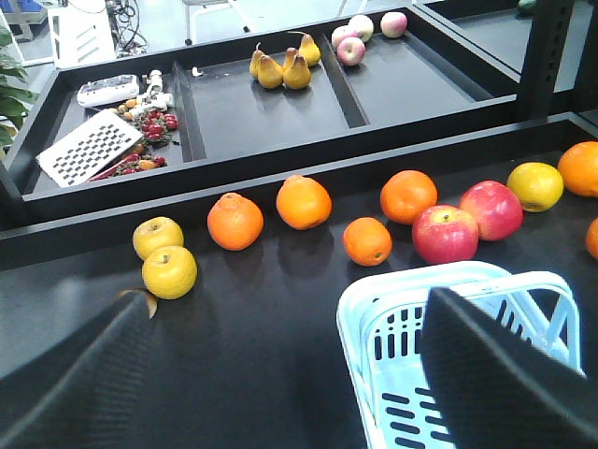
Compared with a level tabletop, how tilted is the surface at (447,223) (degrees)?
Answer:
12°
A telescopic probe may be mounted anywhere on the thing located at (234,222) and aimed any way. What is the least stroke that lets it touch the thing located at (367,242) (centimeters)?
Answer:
14.2 centimetres
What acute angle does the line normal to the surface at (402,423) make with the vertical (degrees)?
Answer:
2°
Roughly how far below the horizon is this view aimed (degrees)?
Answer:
41°
